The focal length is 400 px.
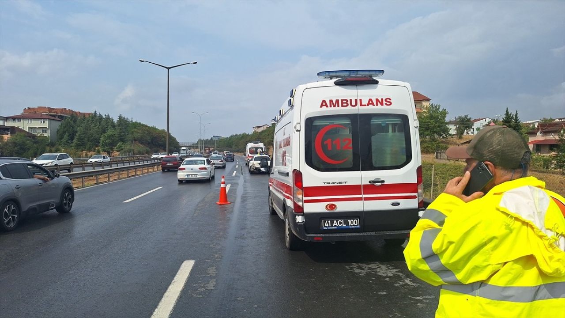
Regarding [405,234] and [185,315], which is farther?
[405,234]

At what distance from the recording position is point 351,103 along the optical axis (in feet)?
19.3

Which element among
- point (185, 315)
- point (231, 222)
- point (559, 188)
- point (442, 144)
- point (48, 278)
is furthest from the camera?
point (442, 144)

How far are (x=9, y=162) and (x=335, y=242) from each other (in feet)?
25.1

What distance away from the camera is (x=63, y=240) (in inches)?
309

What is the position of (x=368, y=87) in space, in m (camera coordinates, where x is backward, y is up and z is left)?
(-5.94, 1.07, -1.29)

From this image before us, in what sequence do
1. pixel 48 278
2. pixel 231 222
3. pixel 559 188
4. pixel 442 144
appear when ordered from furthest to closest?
pixel 442 144 → pixel 559 188 → pixel 231 222 → pixel 48 278

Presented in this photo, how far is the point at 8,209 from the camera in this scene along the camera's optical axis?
28.3 feet

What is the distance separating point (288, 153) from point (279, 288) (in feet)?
7.34

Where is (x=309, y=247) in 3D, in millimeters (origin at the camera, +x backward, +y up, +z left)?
(-7090, -1589, -485)

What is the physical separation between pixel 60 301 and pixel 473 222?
4.70m

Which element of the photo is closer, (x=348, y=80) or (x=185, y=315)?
(x=185, y=315)

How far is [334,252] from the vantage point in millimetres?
6848

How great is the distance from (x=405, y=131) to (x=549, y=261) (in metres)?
4.49

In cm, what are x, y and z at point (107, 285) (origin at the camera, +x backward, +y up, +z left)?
(-522, -166, 231)

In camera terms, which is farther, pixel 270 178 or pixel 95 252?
pixel 270 178

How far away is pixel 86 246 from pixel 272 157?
4495 millimetres

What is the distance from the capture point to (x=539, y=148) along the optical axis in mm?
56125

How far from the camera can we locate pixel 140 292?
4.93m

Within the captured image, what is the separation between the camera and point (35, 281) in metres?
5.39

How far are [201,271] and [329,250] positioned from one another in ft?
7.72

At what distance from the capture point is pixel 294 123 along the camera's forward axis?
19.4 ft

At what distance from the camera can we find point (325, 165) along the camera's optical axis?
19.2 ft
